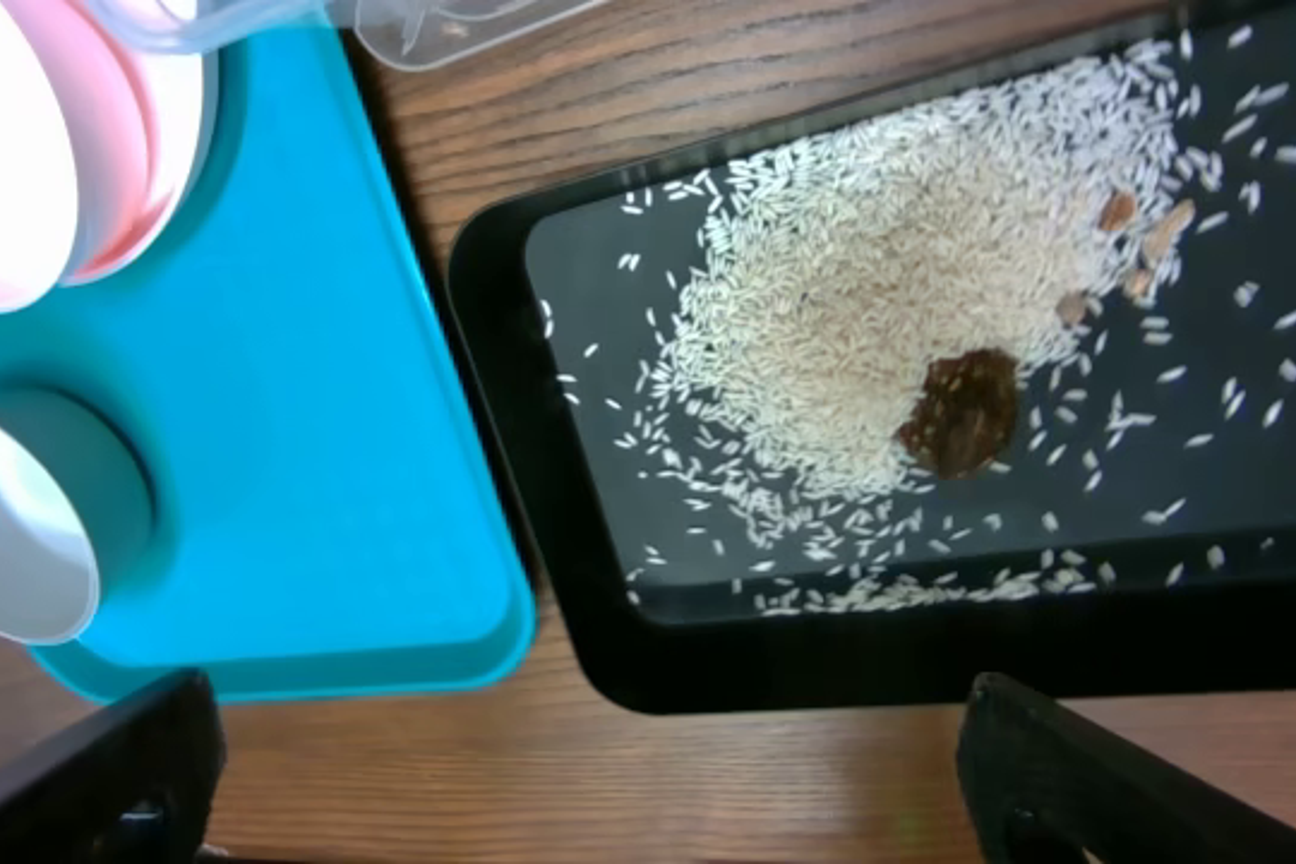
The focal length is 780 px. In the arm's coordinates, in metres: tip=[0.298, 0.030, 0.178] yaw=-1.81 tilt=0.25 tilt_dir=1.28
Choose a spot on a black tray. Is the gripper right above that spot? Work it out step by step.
Black tray: pixel (1246, 632)
Spot straight below the gripper: (728, 319)
Error right in the picture ≈ 0.167 m
Error up in the picture ≈ -0.083 m
Picture right, in the arm's axes = (cos(yaw), sin(yaw)) = (cos(-1.81), sin(-1.81)) = (-0.237, -0.972)
Picture up, in the arm's axes = (-sin(yaw), cos(yaw)) = (0.972, -0.237)
Move = error right * picture right + error up * picture up = 0.167 * (-0.237, -0.972) + (-0.083) * (0.972, -0.237) = (-0.120, -0.143) m
Goal = tip + move = (0.298, 0.030) + (-0.120, -0.143) = (0.178, -0.113) m
Distance to move = sqrt((-0.120)^2 + (-0.143)^2) = 0.187 m
Lined up (within 0.02 m)? 0.187 >= 0.02, so no
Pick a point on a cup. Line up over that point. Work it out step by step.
Cup: pixel (8, 493)
Spot straight below the gripper: (728, 319)
Error right in the picture ≈ -0.337 m
Error up in the picture ≈ -0.110 m
Picture right, in the arm's axes = (cos(yaw), sin(yaw)) = (cos(-1.81), sin(-1.81)) = (-0.237, -0.972)
Picture up, in the arm's axes = (-sin(yaw), cos(yaw)) = (0.972, -0.237)
Move = error right * picture right + error up * picture up = -0.337 * (-0.237, -0.972) + (-0.110) * (0.972, -0.237) = (-0.027, 0.354) m
Goal = tip + move = (0.298, 0.030) + (-0.027, 0.354) = (0.271, 0.384) m
Distance to move = sqrt((-0.027)^2 + 0.354^2) = 0.355 m
Lined up before the move (within 0.02 m)? 0.355 >= 0.02, so no
